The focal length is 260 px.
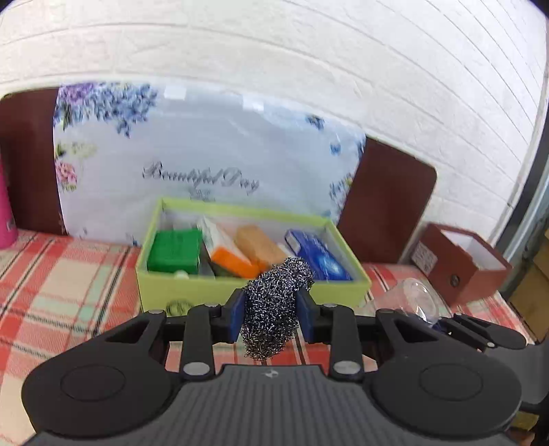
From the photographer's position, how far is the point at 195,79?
29.2 cm

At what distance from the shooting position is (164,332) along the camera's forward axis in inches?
3.37

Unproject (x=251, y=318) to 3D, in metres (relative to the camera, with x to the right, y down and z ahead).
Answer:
(-0.011, 0.048, 0.136)

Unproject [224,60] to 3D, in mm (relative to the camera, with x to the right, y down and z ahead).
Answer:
(-63, -234, 286)

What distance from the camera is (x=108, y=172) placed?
30.8cm

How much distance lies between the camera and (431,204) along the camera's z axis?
50.3 cm

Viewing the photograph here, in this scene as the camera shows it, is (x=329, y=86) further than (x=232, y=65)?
Yes

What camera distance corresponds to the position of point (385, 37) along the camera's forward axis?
0.957 ft

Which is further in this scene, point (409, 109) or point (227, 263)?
point (409, 109)

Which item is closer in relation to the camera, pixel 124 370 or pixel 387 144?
pixel 124 370

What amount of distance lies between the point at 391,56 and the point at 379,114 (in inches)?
4.29

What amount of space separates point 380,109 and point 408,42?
14.8 centimetres

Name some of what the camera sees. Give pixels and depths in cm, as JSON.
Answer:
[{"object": "brown box", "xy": [463, 268], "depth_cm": 40.6}, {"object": "checked cloth", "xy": [69, 274], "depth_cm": 27.9}, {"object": "green box", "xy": [192, 292], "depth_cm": 24.8}, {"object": "steel wool scrubber", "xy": [275, 305], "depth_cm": 13.8}, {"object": "floral plastic sheet", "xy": [206, 154], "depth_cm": 33.2}]

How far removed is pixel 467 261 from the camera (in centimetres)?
39.8

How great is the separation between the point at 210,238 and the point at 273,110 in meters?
0.191

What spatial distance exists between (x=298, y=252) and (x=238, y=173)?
0.459 feet

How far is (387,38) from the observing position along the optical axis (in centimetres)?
29.3

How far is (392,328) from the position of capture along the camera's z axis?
0.261 feet
